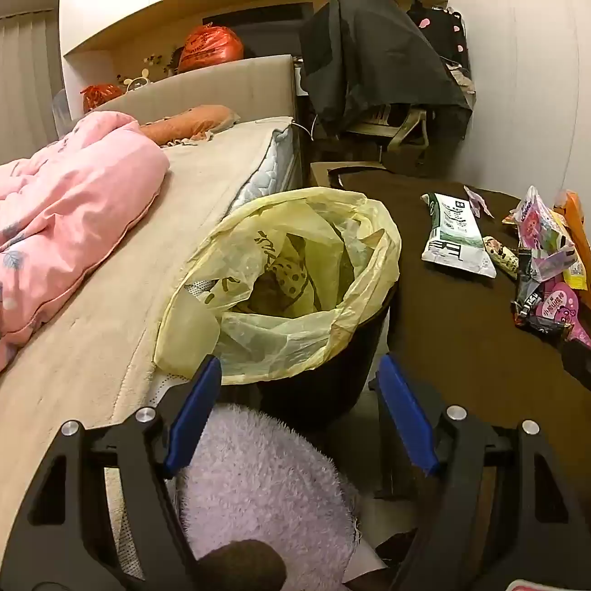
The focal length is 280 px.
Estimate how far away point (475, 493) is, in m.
0.040
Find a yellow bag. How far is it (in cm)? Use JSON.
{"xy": [297, 267], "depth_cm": 36.5}
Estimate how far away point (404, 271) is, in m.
0.271
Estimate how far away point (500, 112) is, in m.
0.803
